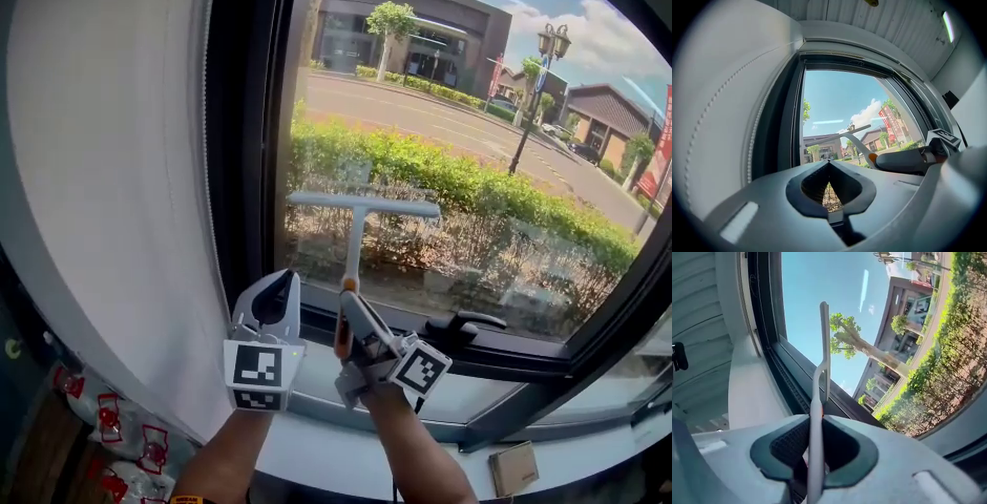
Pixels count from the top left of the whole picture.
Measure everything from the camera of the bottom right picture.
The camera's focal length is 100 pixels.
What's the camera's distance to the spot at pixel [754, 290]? Its depth is about 9.9 in.
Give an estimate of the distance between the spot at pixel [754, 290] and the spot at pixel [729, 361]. Just about 54.5 in.
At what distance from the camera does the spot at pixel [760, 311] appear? Roughly 12.9 in from the viewpoint.
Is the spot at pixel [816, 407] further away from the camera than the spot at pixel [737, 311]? no
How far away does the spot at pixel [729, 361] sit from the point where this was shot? Maybe 38.8 in.
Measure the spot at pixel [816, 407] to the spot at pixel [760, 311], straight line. Roughly 20.2 in in a straight line.
